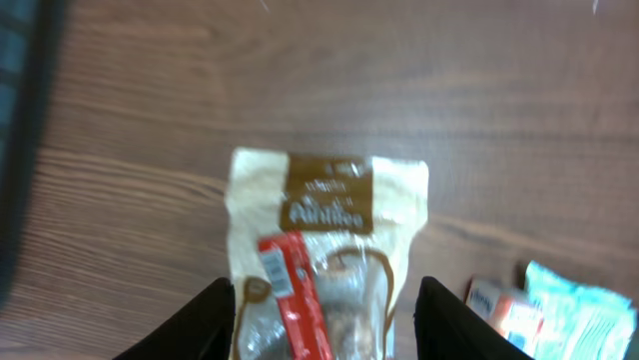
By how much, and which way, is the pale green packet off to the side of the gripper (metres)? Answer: 0.195 to the right
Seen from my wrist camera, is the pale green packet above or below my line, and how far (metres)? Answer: 0.115 down
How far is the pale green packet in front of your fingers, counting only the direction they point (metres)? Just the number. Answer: 0.096
